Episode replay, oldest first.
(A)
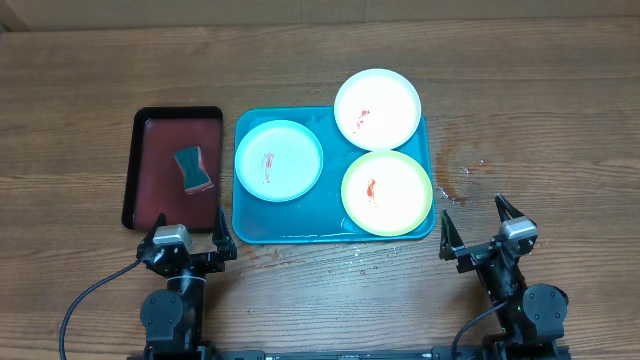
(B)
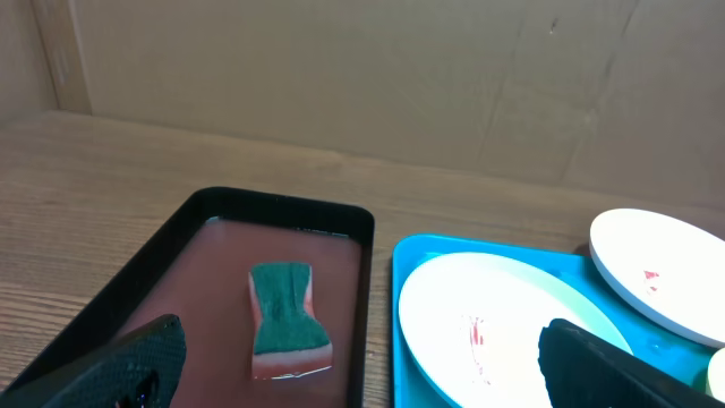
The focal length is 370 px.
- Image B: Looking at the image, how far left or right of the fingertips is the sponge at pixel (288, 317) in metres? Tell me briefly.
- 0.055 m left, approximately.
